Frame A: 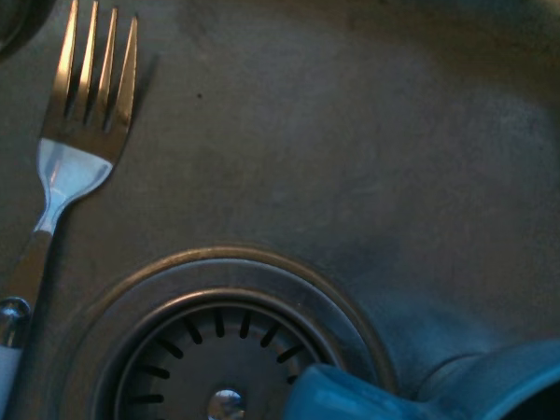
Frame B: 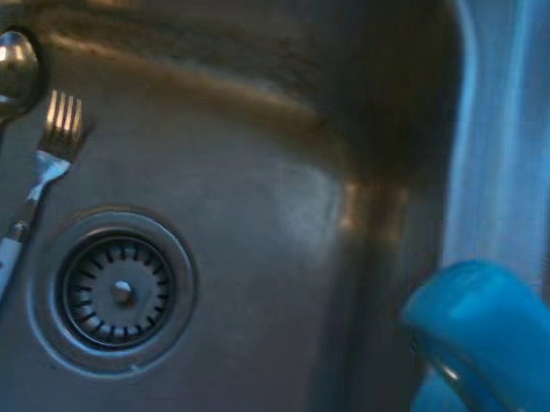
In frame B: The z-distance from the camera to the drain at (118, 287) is 44.7 centimetres.
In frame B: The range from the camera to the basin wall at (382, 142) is 42.4 centimetres.
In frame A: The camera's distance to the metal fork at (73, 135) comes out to 19.6 centimetres.
